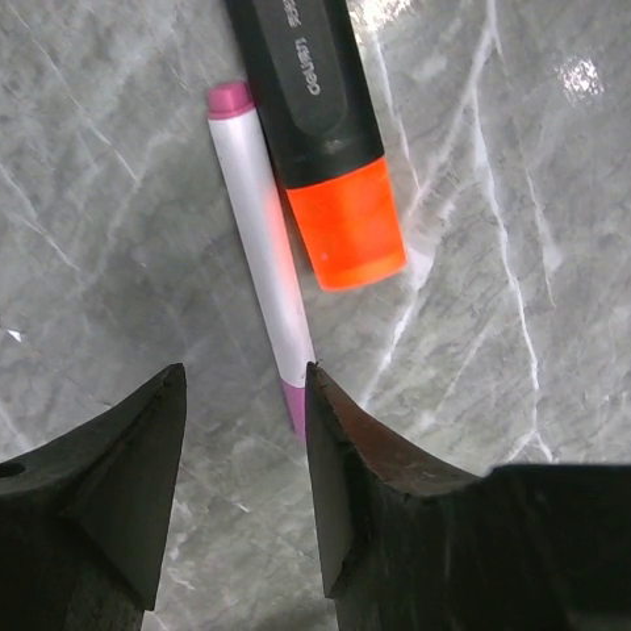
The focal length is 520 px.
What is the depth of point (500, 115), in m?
0.140
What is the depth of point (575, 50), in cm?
13.3
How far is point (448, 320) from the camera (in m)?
0.173
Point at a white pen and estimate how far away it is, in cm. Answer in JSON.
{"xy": [232, 117], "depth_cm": 12.7}
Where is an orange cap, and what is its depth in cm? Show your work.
Pixel: (346, 213)
Edge pixels: (306, 244), (396, 213)
Apparent span = sqrt((396 - 306)^2 + (244 - 213)^2) = 95 px
True span: about 2.5 cm
Depth = focal length * true span / apparent span = 520 * 2.5 / 95 = 13.7 cm
